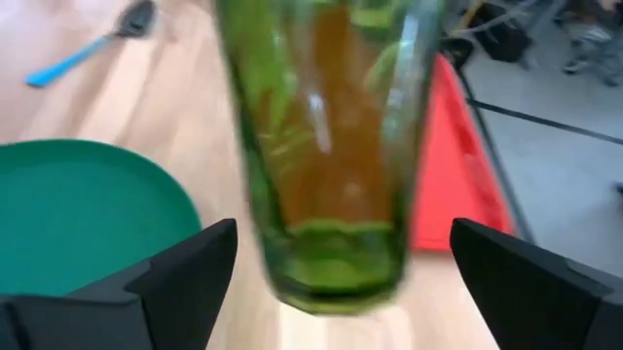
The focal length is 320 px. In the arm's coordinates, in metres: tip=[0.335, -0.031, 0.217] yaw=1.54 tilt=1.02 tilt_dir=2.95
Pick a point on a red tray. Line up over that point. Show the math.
Red tray: pixel (458, 192)
Going straight down, the gripper lands at: (261, 337)
Gap right in the picture ~ 0.263 m
Gap up in the picture ~ 0.199 m
Picture right, in the arm's axes = (cos(yaw), sin(yaw)) = (cos(1.54), sin(1.54)) = (0.031, 1.000)
Picture up, in the arm's axes = (-sin(yaw), cos(yaw)) = (-1.000, 0.031)
Move = gap right * picture right + gap up * picture up = 0.263 * (0.031, 1.000) + 0.199 * (-1.000, 0.031) = (-0.191, 0.269) m
New position = tip + move = (0.335, -0.031) + (-0.191, 0.269) = (0.144, 0.238) m
Length of the move = sqrt((-0.191)**2 + 0.269**2) = 0.330 m
Lined up to begin with (within 0.02 m)? 0.330 >= 0.02, so no
